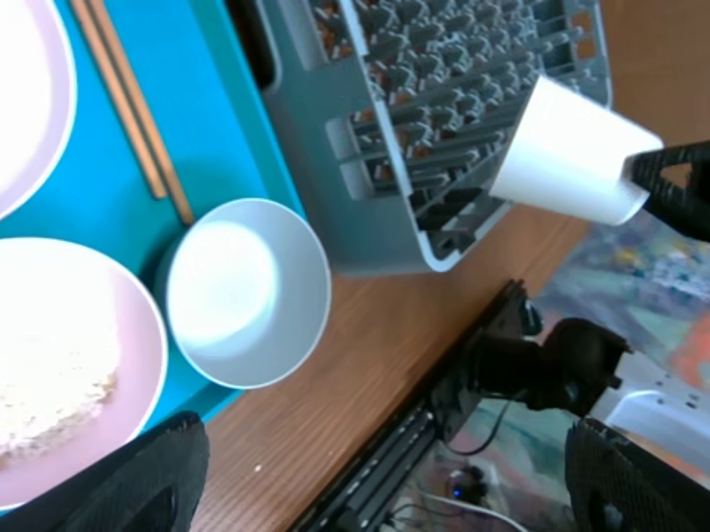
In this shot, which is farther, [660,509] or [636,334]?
[636,334]

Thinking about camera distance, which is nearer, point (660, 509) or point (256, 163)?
point (660, 509)

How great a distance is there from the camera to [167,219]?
31.6 cm

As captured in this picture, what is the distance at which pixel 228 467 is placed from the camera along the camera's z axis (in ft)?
1.144

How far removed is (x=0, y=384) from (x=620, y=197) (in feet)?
1.108

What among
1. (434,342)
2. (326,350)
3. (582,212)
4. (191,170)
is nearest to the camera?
(582,212)

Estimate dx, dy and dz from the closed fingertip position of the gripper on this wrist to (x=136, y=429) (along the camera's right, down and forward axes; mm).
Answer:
(-119, 51, 161)

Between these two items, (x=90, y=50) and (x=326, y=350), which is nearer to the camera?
(x=90, y=50)

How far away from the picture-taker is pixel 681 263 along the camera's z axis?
0.868 meters

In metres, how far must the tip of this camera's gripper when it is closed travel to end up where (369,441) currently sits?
0.379

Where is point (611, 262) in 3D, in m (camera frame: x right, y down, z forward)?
(0.530, -0.008, 0.954)

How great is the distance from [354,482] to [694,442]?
11.51 inches

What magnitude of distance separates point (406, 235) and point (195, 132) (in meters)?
0.160

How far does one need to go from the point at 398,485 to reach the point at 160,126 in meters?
0.368

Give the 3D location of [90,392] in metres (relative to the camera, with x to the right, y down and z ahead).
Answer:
(-0.143, 0.069, 0.270)

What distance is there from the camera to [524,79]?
59.6 centimetres

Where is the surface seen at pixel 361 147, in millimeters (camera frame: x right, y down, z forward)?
(5, -84, 339)

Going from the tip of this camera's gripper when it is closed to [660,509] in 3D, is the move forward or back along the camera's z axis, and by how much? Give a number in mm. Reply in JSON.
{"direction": "back", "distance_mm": 34}

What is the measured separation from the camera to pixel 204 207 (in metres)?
0.334

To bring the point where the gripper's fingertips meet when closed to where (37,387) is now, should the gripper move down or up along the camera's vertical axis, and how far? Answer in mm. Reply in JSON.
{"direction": "down", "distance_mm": 28}

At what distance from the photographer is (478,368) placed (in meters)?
0.508

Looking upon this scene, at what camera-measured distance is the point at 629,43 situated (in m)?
0.753

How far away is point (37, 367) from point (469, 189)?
0.389 meters

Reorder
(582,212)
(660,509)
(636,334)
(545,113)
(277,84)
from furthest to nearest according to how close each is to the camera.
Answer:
1. (636,334)
2. (277,84)
3. (582,212)
4. (545,113)
5. (660,509)

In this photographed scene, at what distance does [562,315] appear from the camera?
3.569 feet

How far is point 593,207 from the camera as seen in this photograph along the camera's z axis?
0.272 meters

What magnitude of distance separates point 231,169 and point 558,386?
33.8 centimetres
